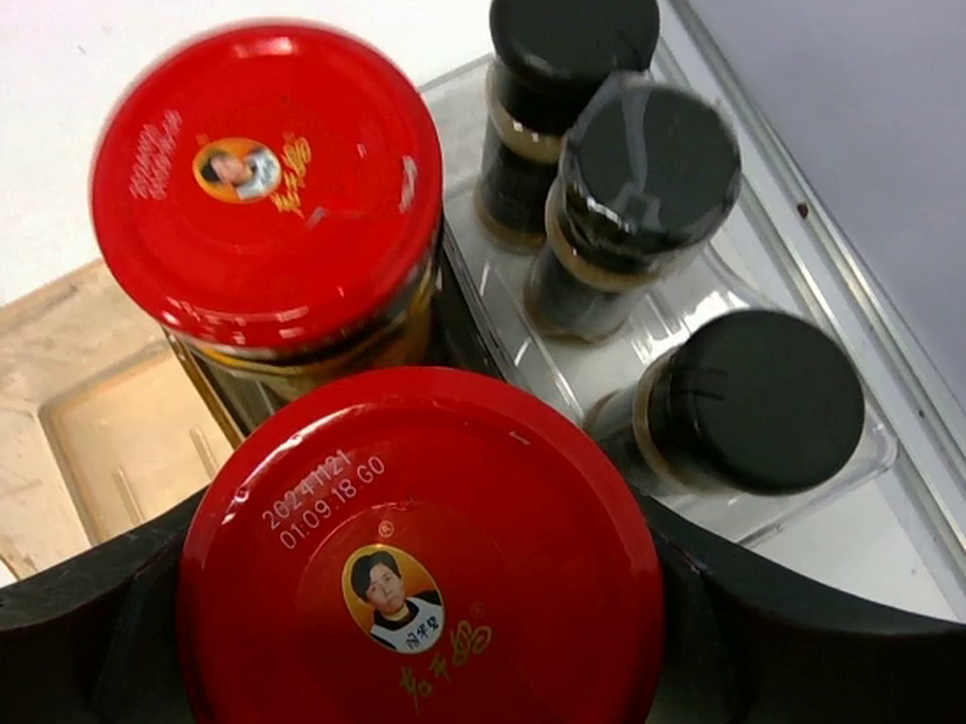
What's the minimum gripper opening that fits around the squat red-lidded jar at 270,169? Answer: 2.5 in.
